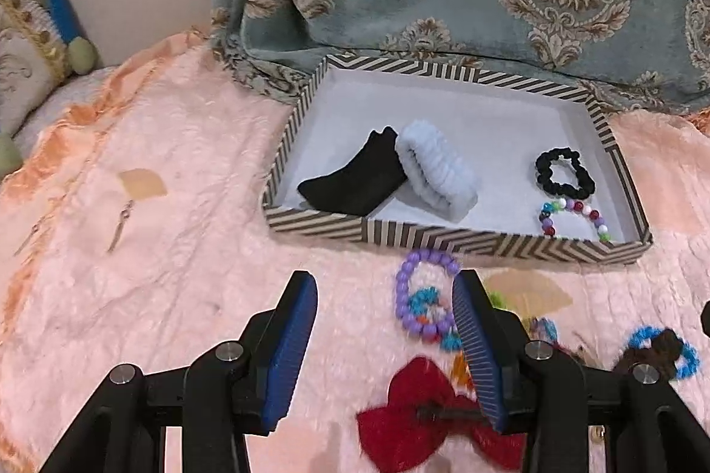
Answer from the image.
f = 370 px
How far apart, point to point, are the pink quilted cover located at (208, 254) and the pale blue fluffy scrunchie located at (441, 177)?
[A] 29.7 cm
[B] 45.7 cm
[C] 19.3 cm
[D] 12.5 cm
[C]
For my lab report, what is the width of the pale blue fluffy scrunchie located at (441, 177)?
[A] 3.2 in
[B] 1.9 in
[B]
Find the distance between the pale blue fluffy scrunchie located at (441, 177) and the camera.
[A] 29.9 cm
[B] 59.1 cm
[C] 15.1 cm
[A]
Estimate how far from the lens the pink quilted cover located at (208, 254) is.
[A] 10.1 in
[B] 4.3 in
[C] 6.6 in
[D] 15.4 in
[A]
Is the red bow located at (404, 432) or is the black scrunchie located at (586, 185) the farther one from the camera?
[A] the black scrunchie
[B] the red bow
[A]
